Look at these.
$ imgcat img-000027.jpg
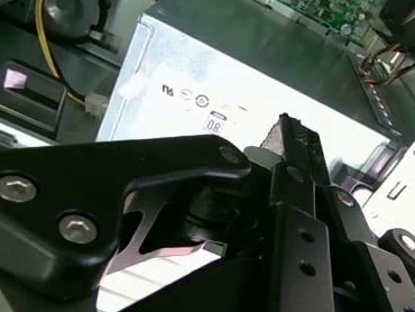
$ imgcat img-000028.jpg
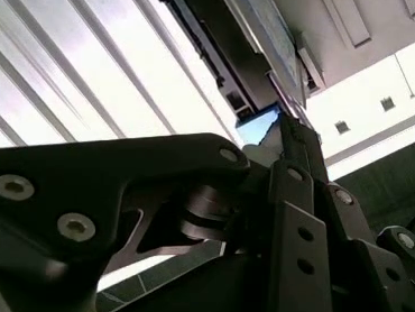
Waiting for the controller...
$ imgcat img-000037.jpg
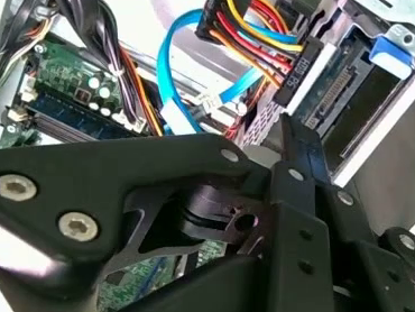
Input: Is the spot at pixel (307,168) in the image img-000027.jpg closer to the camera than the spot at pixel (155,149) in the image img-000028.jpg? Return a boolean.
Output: false
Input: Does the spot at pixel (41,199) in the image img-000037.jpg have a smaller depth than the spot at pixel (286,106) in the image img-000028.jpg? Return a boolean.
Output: true
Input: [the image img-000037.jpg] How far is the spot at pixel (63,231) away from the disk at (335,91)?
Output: 14.3 cm
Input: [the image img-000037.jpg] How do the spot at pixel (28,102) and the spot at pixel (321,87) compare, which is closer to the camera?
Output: the spot at pixel (321,87)
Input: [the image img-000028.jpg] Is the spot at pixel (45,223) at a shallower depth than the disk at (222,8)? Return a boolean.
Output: true
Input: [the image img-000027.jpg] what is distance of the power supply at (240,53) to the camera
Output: 21.7 cm
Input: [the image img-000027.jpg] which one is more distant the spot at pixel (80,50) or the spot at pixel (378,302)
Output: the spot at pixel (80,50)
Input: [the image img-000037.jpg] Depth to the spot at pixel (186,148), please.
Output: 10.9 cm
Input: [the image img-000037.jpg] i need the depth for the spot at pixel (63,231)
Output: 7.1 cm
